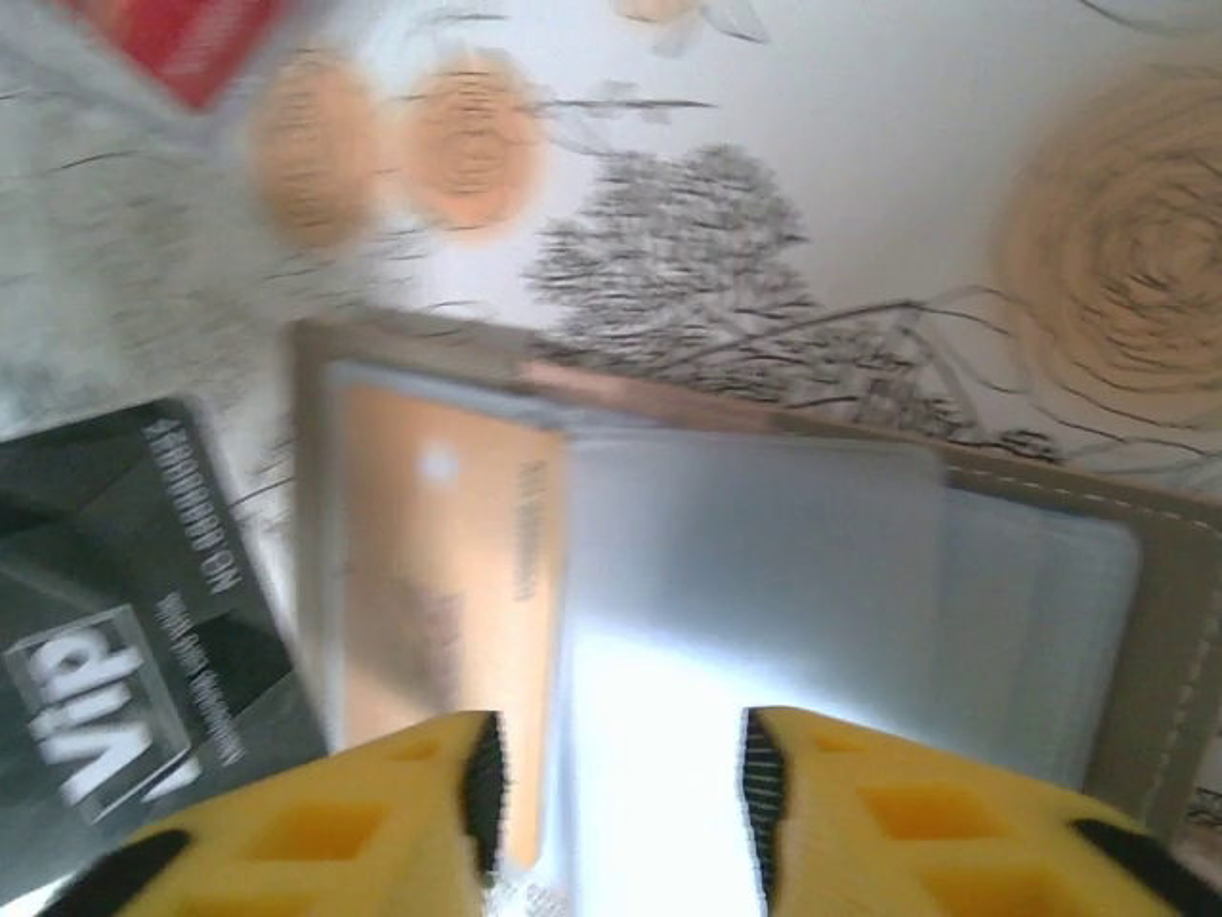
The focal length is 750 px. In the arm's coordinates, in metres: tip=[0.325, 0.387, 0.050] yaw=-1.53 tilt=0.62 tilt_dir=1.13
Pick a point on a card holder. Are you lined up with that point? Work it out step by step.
Card holder: pixel (1032, 575)
Where the gripper would land if lowered straight down: (702, 675)
Offset right in the picture ≈ 0.041 m
Offset up in the picture ≈ 0.020 m
Picture right, in the arm's axes = (cos(yaw), sin(yaw)) = (cos(-1.53), sin(-1.53)) = (0.041, -0.999)
Picture up, in the arm's axes = (-sin(yaw), cos(yaw)) = (0.999, 0.041)
Move = offset right × picture right + offset up × picture up = 0.041 × (0.041, -0.999) + 0.020 × (0.999, 0.041) = (0.022, -0.040) m
Goal = tip + move = (0.325, 0.387) + (0.022, -0.040) = (0.347, 0.347) m
Length of the move = √(0.022² + (-0.040)²) = 0.046 m
Lined up (within 0.02 m)? 0.046 ≥ 0.02, so no
